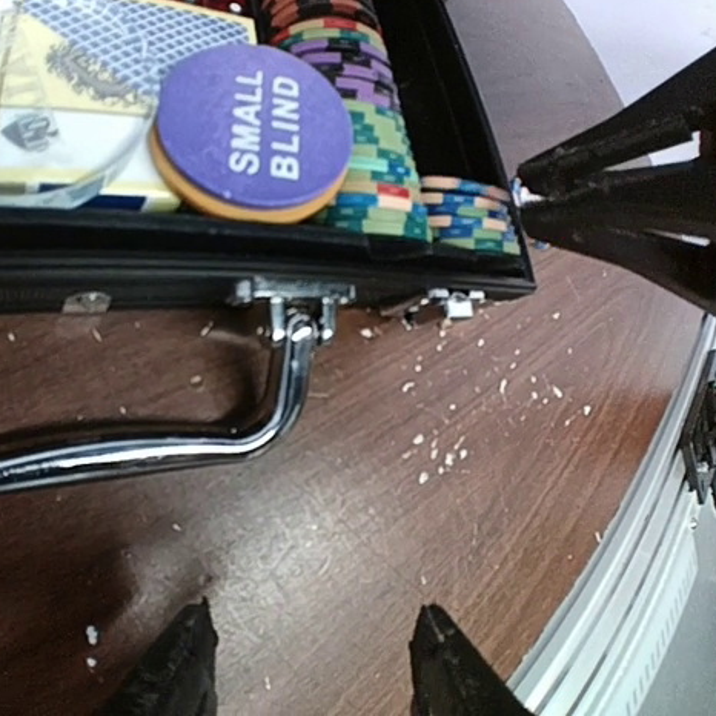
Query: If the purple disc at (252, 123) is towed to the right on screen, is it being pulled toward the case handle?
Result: no
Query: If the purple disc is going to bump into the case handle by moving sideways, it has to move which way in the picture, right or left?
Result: left
